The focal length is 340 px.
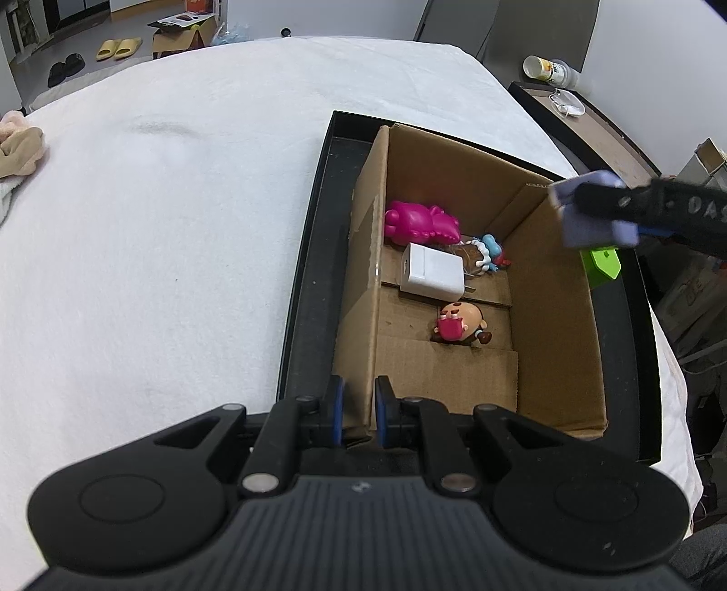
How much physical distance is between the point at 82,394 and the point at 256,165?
0.853ft

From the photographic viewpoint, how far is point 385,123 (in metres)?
0.318

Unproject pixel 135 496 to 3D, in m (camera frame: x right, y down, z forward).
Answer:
(-0.044, 0.038, 0.047)

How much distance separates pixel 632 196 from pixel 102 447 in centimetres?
35.5

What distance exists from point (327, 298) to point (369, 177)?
3.76 inches

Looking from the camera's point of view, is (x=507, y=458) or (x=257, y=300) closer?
(x=507, y=458)

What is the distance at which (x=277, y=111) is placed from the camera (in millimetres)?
345

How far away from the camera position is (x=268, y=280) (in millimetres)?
255

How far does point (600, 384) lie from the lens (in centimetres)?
16.4

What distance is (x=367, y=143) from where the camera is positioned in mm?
339

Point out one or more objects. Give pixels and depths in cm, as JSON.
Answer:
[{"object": "open cardboard box", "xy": [559, 328], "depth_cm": 21.5}, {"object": "pink toy", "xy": [418, 223], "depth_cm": 25.5}, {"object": "white charger", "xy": [432, 275], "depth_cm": 24.4}, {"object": "black tray", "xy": [314, 282], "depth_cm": 25.9}, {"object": "blue-and-white toy", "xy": [491, 250], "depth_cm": 27.3}]

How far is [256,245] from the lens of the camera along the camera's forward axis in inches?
10.47

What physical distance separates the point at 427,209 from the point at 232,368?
7.62 inches

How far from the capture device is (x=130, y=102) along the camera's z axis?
0.316 meters

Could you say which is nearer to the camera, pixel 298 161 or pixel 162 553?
pixel 162 553

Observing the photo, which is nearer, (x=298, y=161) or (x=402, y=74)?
(x=298, y=161)

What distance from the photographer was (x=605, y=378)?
28.8 cm

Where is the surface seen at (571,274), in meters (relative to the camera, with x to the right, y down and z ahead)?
(0.154, -0.021, 0.212)
